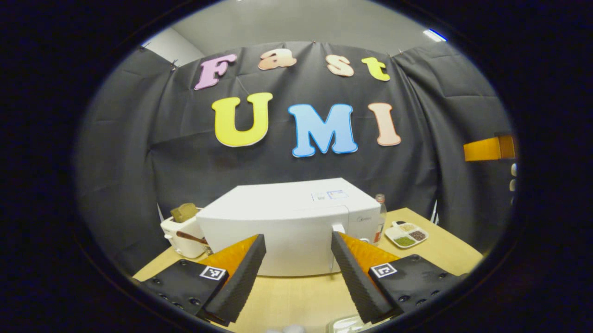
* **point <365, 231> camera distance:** 29.6 cm
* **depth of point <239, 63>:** 72.3 cm
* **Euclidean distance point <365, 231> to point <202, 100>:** 106.6 cm
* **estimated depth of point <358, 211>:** 28.6 cm
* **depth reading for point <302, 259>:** 30.3 cm
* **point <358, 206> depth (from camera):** 29.7 cm
